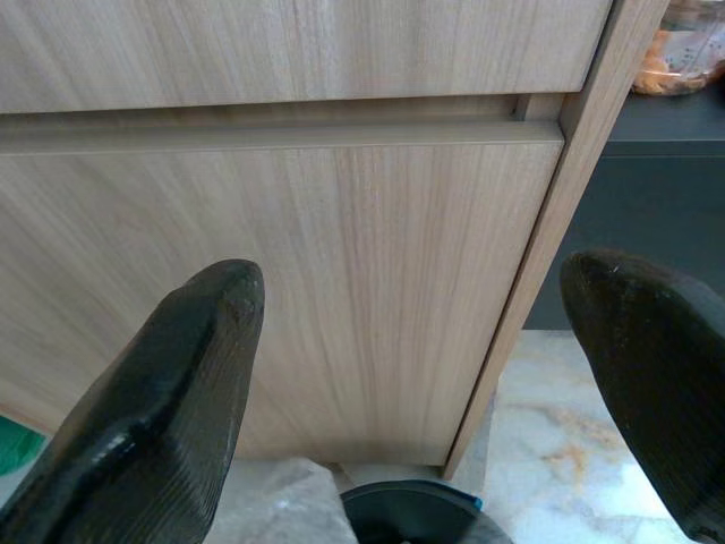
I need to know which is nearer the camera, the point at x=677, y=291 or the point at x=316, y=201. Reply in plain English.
The nearer one is the point at x=677, y=291.
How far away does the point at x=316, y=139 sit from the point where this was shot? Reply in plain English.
The point at x=316, y=139 sits about 7.4 inches away.
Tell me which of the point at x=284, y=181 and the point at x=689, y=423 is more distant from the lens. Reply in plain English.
The point at x=284, y=181 is deeper.
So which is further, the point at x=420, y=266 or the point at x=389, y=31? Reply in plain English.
the point at x=420, y=266
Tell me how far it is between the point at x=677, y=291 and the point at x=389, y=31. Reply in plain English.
The distance is about 4.7 inches.
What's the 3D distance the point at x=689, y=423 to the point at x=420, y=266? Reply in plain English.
Somewhere around 7.3 inches.
